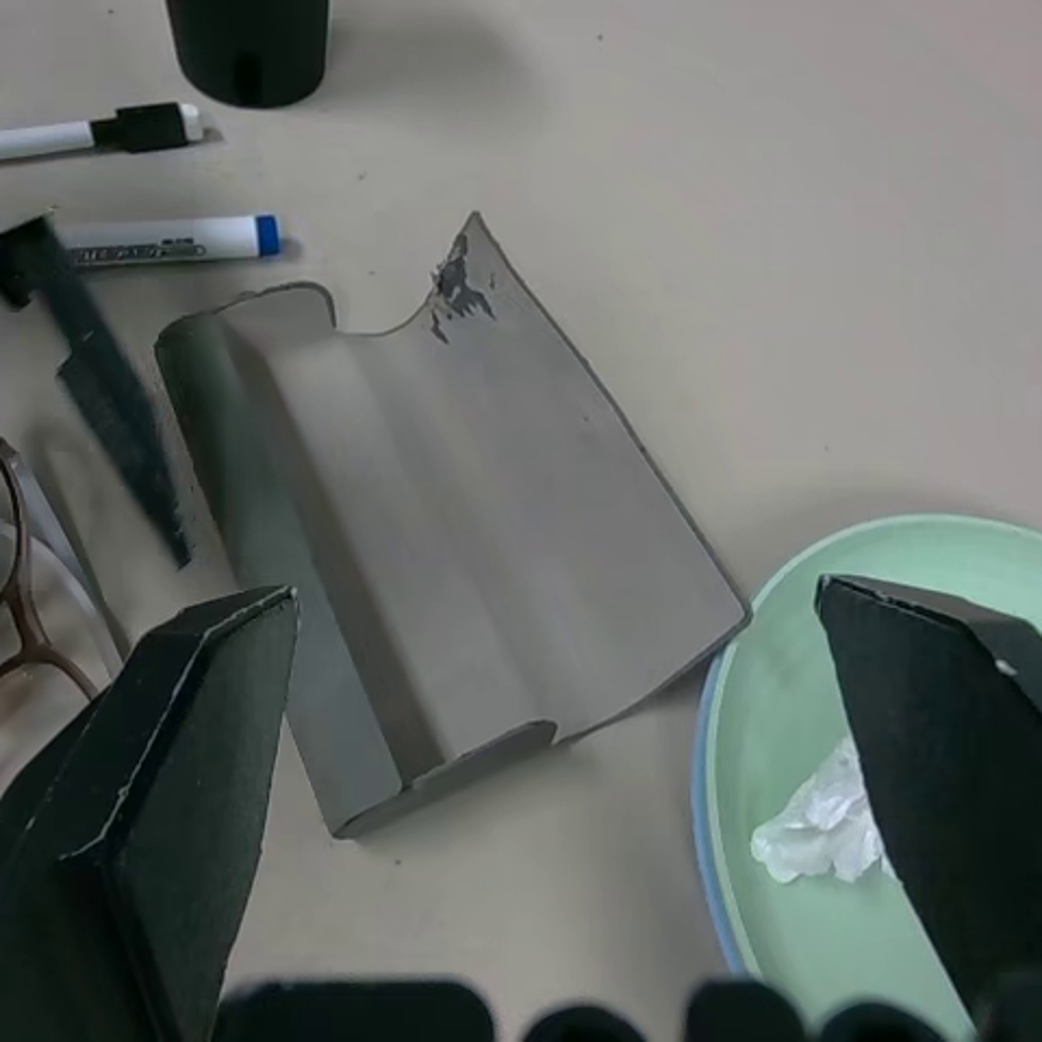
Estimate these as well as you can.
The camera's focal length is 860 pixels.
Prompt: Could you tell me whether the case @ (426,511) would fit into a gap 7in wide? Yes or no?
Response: Yes

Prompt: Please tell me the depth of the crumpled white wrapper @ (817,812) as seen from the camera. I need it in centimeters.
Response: 19.8

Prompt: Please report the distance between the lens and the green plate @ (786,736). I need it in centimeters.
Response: 21.8

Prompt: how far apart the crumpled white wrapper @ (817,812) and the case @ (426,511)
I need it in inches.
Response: 4.9

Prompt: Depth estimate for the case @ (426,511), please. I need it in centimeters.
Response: 24.4

